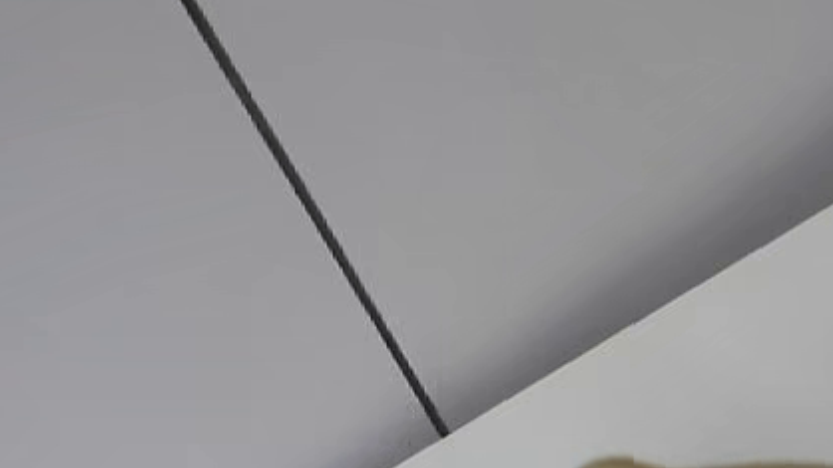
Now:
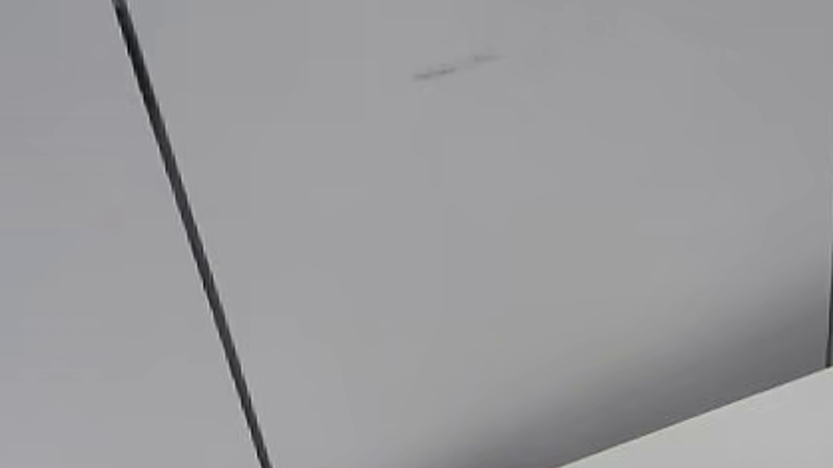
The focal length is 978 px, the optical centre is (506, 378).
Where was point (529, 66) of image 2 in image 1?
out of view
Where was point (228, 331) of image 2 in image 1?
[321, 213]
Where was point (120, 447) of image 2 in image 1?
[244, 352]
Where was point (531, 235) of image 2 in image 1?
[619, 36]
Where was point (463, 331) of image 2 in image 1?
[564, 160]
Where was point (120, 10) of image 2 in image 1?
out of view
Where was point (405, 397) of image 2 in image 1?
[517, 244]
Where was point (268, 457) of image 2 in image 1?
[390, 333]
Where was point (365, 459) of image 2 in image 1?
[489, 316]
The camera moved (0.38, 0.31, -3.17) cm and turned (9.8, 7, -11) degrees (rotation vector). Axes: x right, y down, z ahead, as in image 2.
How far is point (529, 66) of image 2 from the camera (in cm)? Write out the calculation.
In image 1: out of view, so can't triangulate
Depth ≈ 48.6 cm
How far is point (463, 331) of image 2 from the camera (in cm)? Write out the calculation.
In image 1: (564, 160)
Lens distortion: small
With the camera's turn undone = (564, 160) rotated by (-9.8, -7, 11) degrees = (469, 333)
Shift in x = 469 − 463 = 6 px, too small to triangulate
Depth ≈ 53.8 cm
